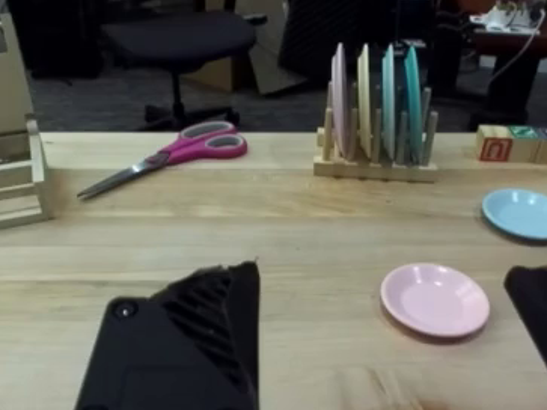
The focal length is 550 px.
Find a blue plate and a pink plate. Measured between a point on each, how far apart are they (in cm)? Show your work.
Blue plate: at (522, 211), depth ≈ 51.9 cm
Pink plate: at (437, 302), depth ≈ 41.8 cm
Offset across the image ≈ 13.4 cm
Depth offset = 51.9 - 41.8 = 10.1 cm
Distance = √(offset across the image² + depth offset²) = √(13.4² + 10.1²) = 16.8 cm
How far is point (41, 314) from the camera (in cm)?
41.2
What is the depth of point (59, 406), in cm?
34.7
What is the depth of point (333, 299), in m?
0.427
